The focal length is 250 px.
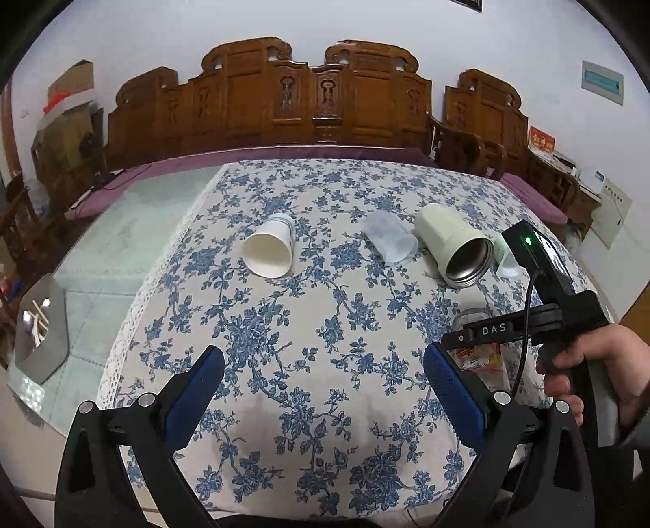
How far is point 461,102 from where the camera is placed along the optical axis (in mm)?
1069

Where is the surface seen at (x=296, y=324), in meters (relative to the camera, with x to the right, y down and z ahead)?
(-0.033, 0.057, 0.293)

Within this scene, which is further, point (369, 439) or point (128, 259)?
point (128, 259)

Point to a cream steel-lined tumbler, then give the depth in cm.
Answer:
(454, 249), 29.5 cm

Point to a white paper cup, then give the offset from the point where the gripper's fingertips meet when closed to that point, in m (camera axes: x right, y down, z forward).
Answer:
(270,249), offset (-0.070, -0.069, 0.191)

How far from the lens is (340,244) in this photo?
40.3 centimetres

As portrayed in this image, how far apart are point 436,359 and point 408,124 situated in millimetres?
1456

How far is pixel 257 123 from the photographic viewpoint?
1.152 m

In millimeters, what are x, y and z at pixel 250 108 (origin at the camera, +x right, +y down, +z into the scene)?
(-407, -922, 1103)

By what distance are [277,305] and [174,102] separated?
1.537 meters

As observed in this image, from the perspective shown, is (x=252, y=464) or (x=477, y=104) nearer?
(x=252, y=464)

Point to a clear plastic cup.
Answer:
[389,237]

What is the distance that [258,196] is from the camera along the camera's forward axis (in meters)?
0.516

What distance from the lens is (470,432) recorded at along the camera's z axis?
0.064 m

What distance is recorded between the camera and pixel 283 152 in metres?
1.095

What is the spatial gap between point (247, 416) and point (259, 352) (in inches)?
2.95

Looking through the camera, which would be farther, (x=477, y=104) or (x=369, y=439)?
(x=477, y=104)

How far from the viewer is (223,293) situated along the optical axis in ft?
1.053

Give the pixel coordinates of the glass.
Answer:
(484, 353)

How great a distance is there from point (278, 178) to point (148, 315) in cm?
45.2

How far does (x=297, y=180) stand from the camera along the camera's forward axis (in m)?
0.581
